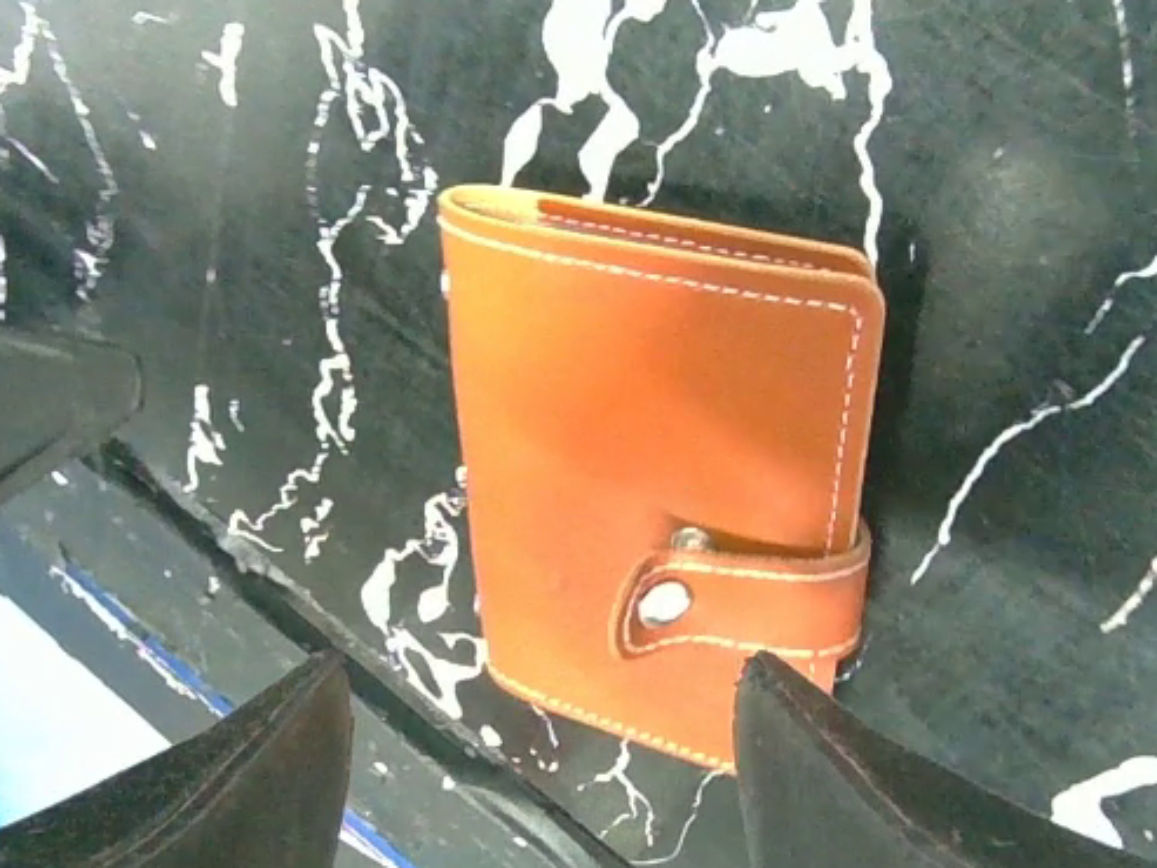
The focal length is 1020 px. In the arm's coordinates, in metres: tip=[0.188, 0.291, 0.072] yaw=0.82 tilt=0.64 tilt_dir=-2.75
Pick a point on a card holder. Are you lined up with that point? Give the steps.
Card holder: at (665, 341)
Where the gripper would land if lowered straight down: (655, 551)
Error right in the image ≈ -0.002 m
Error up in the image ≈ 0.036 m
Image right, in the arm's axes = (cos(yaw), sin(yaw)) = (cos(0.82), sin(0.82)) = (0.682, 0.731)
Image up, in the arm's axes = (-sin(yaw), cos(yaw)) = (-0.731, 0.682)
Move = error right × image right + error up × image up = -0.002 × (0.682, 0.731) + 0.036 × (-0.731, 0.682) = (-0.028, 0.023) m
Goal = tip + move = (0.188, 0.291) + (-0.028, 0.023) = (0.160, 0.314) m
Length of the move = √((-0.028)² + 0.023²) = 0.036 m
Lined up (within 0.02 m)? 0.036 ≥ 0.02, so no
